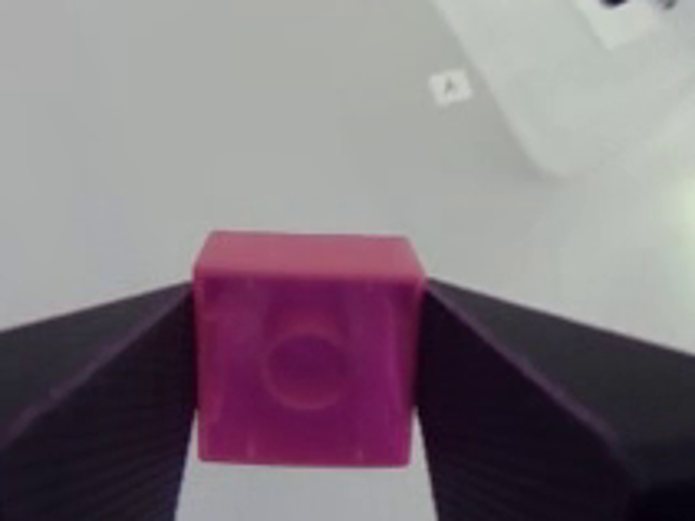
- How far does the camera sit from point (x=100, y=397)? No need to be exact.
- ~6 centimeters
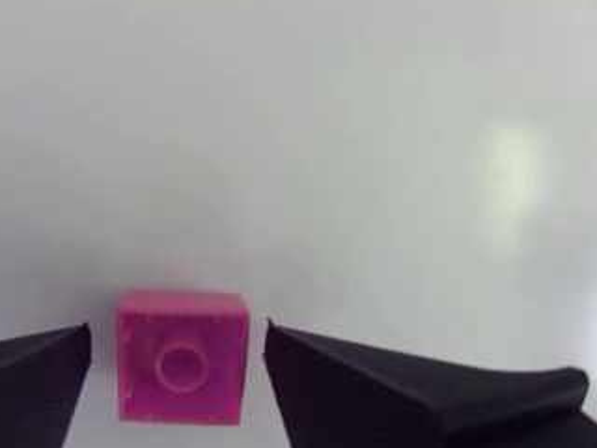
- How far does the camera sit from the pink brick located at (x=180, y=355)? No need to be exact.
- ~9 centimeters
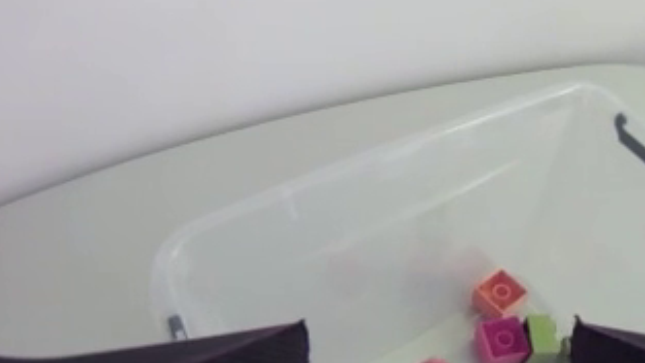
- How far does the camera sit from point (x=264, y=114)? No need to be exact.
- ~53 centimeters
